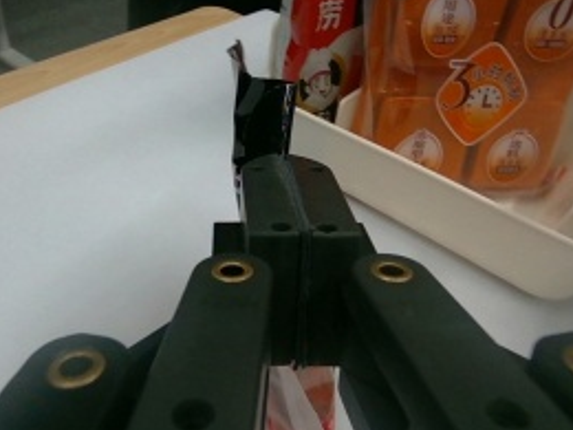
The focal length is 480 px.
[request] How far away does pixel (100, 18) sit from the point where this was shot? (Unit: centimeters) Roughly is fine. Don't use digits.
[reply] one hundred ninety centimetres
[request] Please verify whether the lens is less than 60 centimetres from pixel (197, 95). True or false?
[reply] true
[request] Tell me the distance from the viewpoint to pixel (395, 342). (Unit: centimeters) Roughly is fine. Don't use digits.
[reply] six centimetres
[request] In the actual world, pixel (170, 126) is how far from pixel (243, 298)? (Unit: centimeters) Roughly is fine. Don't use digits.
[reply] thirty centimetres
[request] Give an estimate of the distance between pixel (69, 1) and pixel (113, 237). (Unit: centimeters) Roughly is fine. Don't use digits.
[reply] two hundred eleven centimetres
